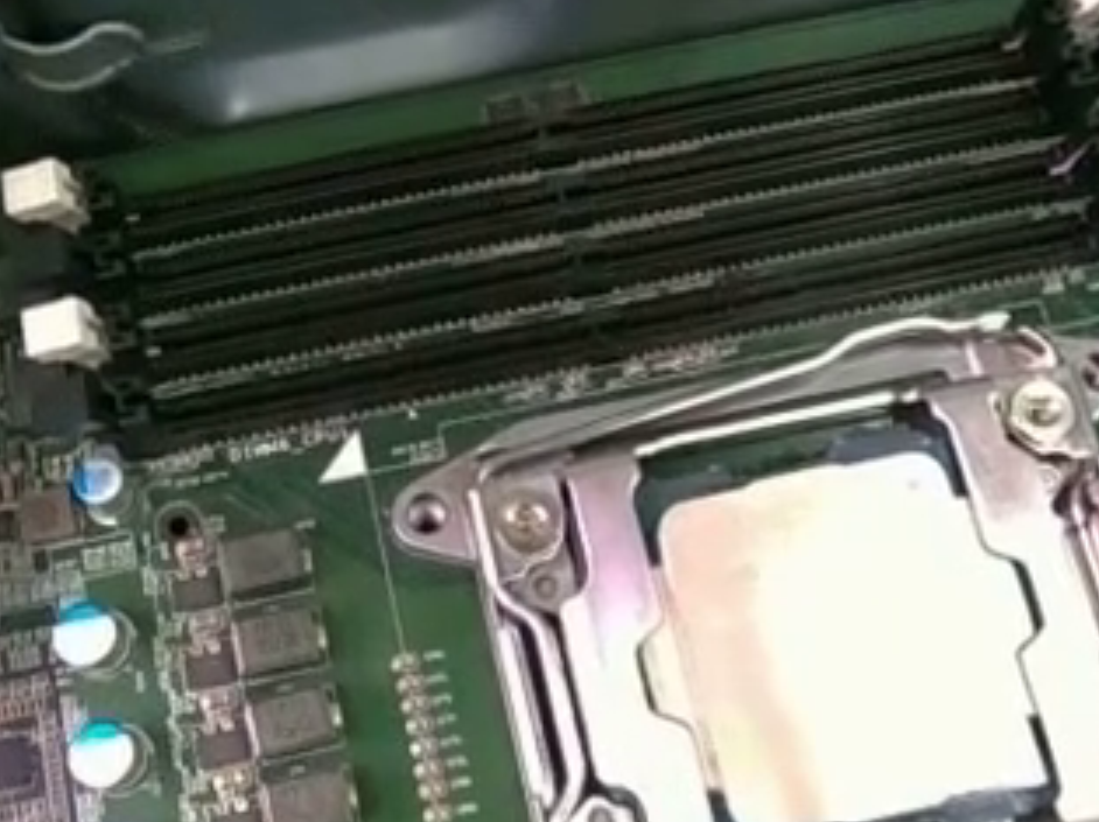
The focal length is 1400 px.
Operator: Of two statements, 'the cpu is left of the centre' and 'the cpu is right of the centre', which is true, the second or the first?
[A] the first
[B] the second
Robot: [B] the second
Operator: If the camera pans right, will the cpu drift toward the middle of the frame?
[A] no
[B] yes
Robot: [B] yes
